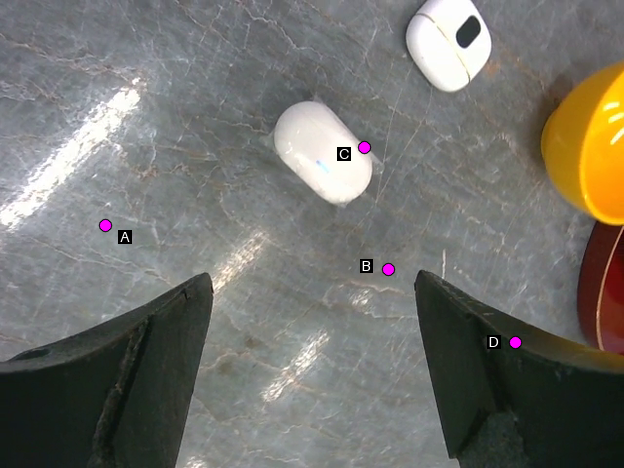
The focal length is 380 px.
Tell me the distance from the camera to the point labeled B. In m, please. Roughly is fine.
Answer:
0.28
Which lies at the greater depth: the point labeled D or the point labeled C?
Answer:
point labeled C
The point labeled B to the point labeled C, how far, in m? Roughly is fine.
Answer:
0.10
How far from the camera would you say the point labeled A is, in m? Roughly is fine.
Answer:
0.21
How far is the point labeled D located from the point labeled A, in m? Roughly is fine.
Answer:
0.21
